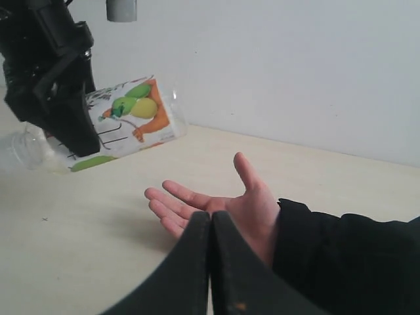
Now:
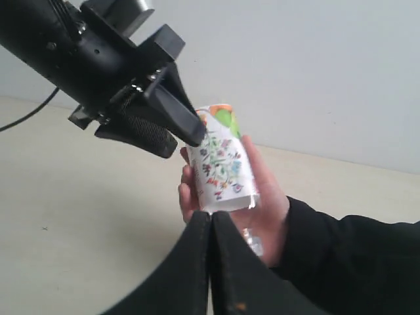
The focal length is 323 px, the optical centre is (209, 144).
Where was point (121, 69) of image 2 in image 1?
moved
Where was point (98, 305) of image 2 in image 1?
[98, 294]
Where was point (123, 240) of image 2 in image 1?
[121, 231]
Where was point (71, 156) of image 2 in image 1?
hidden
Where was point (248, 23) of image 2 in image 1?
[245, 16]
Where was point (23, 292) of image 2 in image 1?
[23, 282]
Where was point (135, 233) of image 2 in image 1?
[133, 225]
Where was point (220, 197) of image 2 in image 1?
moved
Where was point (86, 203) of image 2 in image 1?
[84, 195]
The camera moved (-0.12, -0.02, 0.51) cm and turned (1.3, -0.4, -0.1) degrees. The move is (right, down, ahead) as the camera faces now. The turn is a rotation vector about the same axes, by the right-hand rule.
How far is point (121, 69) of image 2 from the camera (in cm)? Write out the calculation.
Same point in image 1: it moved, so can't triangulate
Depth by eye ≈ 24.5 cm
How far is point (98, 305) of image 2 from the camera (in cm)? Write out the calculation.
Same point in image 1: (98, 294)
Lens distortion: small
With the camera's turn undone = (98, 294) rotated by (-1.3, 0.4, 0.1) degrees = (99, 302)
Parallax in y = 302 − 305 = -3 px, too small to triangulate
Depth by eye ≈ 34.3 cm
